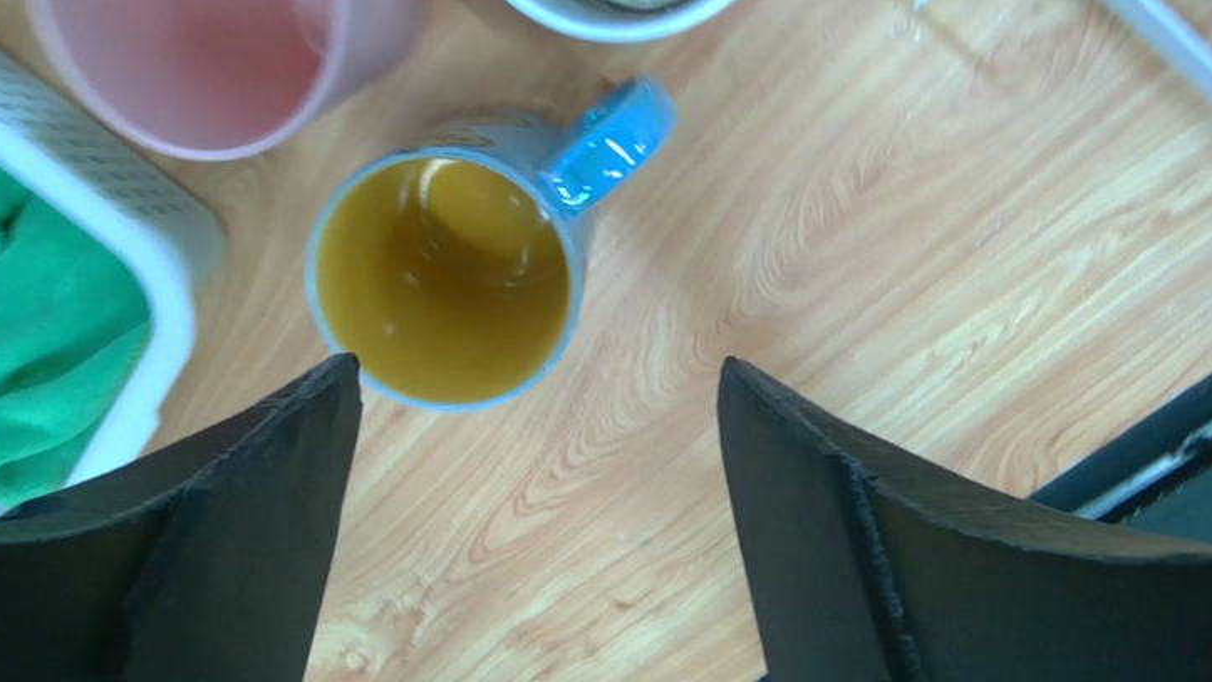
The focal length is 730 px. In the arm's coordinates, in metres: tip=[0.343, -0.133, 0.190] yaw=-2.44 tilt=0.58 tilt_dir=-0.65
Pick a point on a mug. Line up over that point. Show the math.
Mug: pixel (445, 279)
Spot straight below the gripper: (573, 277)
Gap right in the picture: about -0.068 m
Gap up in the picture: about -0.036 m
Picture right, in the arm's axes = (cos(yaw), sin(yaw)) = (cos(-2.44), sin(-2.44)) = (-0.764, -0.645)
Picture up, in the arm's axes = (-sin(yaw), cos(yaw)) = (0.645, -0.764)
Move = gap right * picture right + gap up * picture up = -0.068 * (-0.764, -0.645) + (-0.036) * (0.645, -0.764) = (0.029, 0.071) m
Target = tip + move = (0.343, -0.133) + (0.029, 0.071) = (0.372, -0.062) m
Length of the move = sqrt(0.029^2 + 0.071^2) = 0.077 m
Already lined up (within 0.02 m)? 0.077 >= 0.02, so no
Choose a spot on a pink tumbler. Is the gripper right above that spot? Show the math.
Pink tumbler: pixel (196, 14)
Spot straight below the gripper: (573, 277)
Gap right in the picture: about -0.135 m
Gap up in the picture: about 0.074 m
Picture right, in the arm's axes = (cos(yaw), sin(yaw)) = (cos(-2.44), sin(-2.44)) = (-0.764, -0.645)
Picture up, in the arm's axes = (-sin(yaw), cos(yaw)) = (0.645, -0.764)
Move = gap right * picture right + gap up * picture up = -0.135 * (-0.764, -0.645) + 0.074 * (0.645, -0.764) = (0.151, 0.031) m
Target = tip + move = (0.343, -0.133) + (0.151, 0.031) = (0.494, -0.102) m
Length of the move = sqrt(0.151^2 + 0.031^2) = 0.154 m
Lined up (within 0.02 m)? 0.154 >= 0.02, so no
